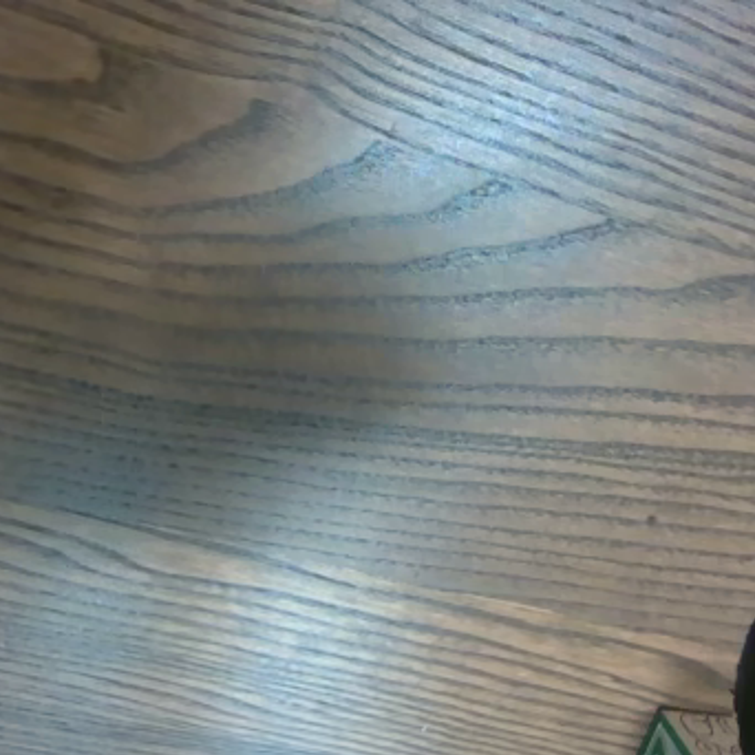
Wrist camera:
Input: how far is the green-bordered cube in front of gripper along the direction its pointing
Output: 9.1 centimetres
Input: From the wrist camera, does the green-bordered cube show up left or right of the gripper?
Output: right
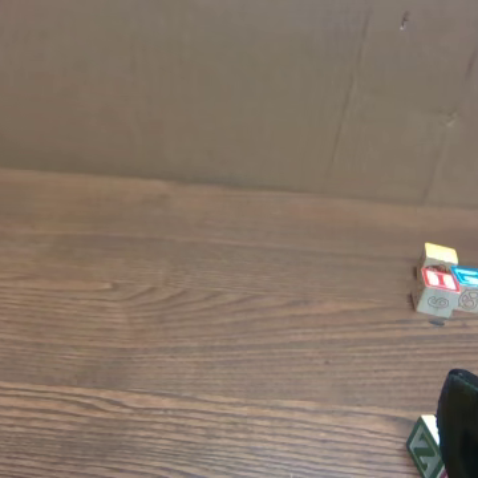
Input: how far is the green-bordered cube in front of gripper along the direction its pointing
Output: 11.9 centimetres
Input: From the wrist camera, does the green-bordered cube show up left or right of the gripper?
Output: right
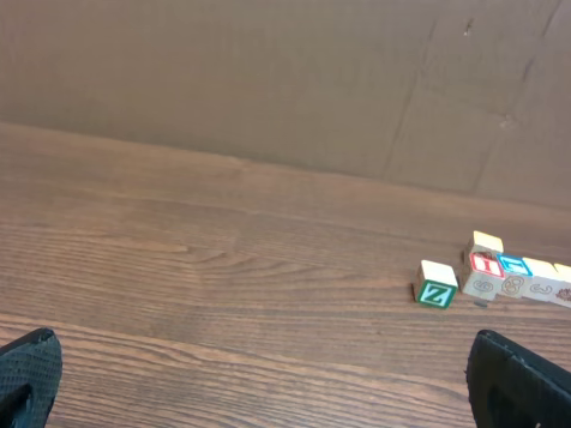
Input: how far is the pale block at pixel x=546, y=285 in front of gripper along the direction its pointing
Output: 25.1 centimetres
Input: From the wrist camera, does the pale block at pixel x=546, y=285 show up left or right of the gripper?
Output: right
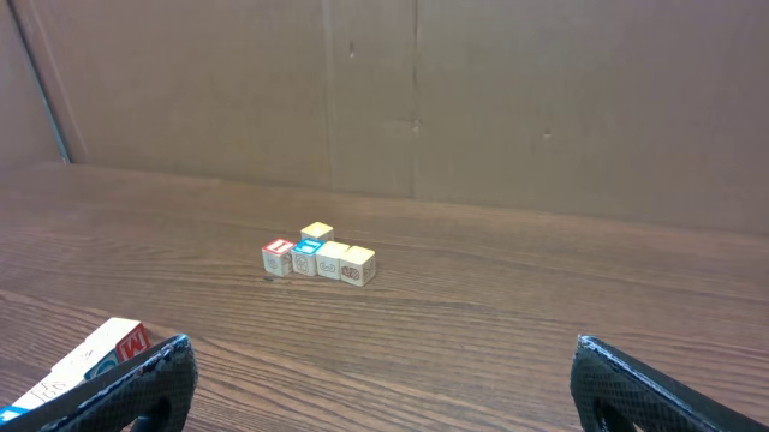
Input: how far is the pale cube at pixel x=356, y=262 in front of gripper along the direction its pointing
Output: 28.9 centimetres
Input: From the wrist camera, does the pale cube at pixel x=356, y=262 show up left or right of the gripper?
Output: left
